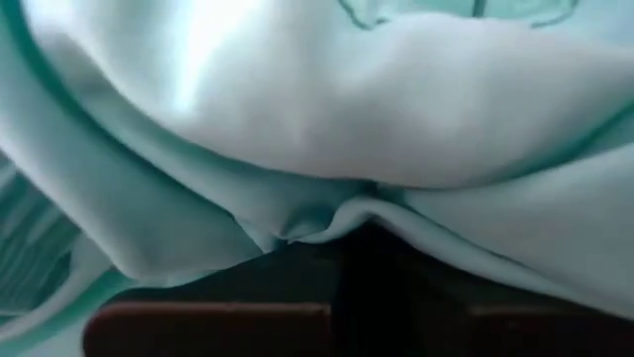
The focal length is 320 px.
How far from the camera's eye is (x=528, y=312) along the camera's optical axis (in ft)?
0.132

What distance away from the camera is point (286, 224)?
0.307 feet

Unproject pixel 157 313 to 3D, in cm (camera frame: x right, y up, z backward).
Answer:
(-1.9, -1.6, -3.8)

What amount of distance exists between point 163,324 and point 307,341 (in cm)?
1.7

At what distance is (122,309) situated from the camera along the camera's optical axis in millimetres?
39

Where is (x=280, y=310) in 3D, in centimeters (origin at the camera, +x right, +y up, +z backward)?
(-0.4, -1.5, -3.7)

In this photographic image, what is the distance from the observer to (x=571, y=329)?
0.129ft

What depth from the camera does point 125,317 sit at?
3.9cm

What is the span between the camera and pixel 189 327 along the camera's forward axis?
0.125 feet

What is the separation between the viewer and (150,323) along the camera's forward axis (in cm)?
3.9

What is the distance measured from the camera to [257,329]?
0.037 m
